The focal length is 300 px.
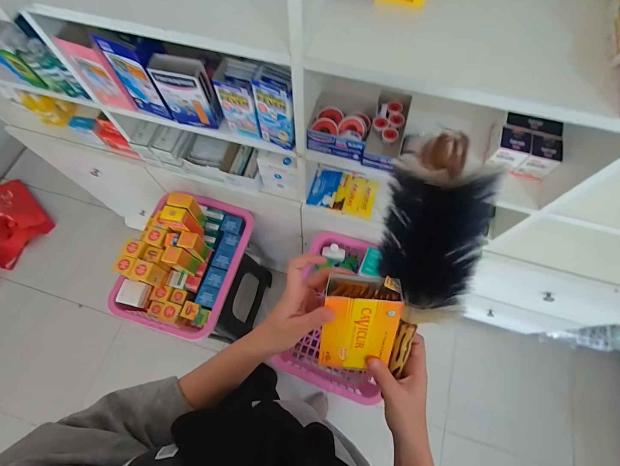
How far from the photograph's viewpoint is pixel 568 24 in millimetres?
501

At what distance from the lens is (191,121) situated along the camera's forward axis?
0.650 meters

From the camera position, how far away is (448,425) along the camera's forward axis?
1.714 meters

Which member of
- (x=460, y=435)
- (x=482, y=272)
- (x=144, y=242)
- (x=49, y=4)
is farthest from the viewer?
(x=460, y=435)

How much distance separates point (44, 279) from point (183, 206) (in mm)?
1354

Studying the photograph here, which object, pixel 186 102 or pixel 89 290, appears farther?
pixel 89 290

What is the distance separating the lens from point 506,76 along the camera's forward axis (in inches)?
21.98

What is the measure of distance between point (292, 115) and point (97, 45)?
382 millimetres

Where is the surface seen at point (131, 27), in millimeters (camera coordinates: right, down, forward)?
(-364, -416, 611)

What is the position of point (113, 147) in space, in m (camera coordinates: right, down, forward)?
(-0.601, -0.258, 0.901)

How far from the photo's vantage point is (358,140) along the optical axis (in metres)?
0.593

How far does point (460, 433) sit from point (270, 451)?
75.29 inches

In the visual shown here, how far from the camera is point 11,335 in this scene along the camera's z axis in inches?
55.35

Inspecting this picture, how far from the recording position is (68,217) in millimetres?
1574

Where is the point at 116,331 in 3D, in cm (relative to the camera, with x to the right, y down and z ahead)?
(-90.1, 46.0, 133.9)

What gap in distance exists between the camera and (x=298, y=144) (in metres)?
0.622

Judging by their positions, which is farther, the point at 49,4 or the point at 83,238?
the point at 83,238

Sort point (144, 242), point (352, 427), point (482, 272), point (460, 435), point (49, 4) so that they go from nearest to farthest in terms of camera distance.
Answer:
point (49, 4) < point (144, 242) < point (482, 272) < point (352, 427) < point (460, 435)

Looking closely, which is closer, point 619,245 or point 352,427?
point 619,245

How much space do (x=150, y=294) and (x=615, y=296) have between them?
1248 mm

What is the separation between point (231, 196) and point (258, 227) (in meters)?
0.262

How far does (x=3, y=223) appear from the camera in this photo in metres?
1.429

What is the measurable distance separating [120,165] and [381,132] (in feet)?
4.018
